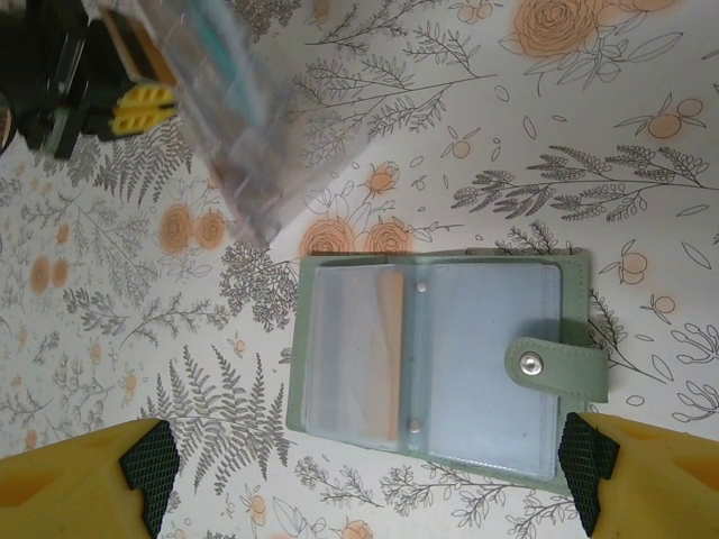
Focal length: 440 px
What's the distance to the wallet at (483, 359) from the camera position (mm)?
205
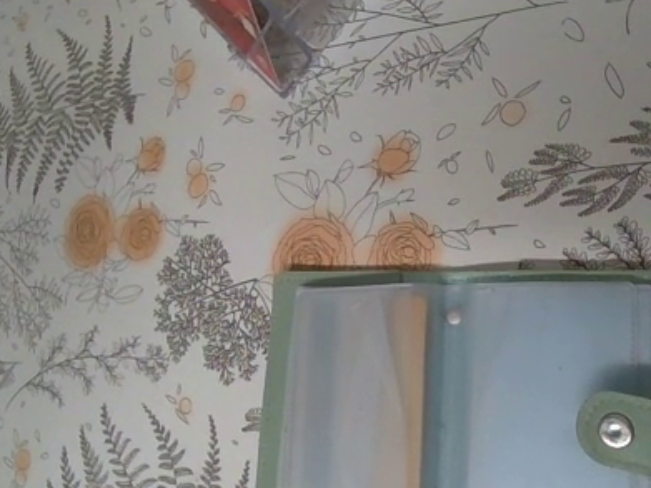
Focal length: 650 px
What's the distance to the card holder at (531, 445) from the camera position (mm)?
197
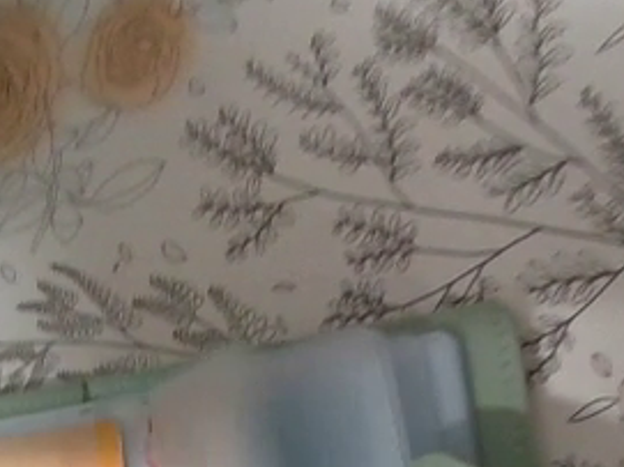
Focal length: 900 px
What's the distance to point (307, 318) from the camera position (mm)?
189
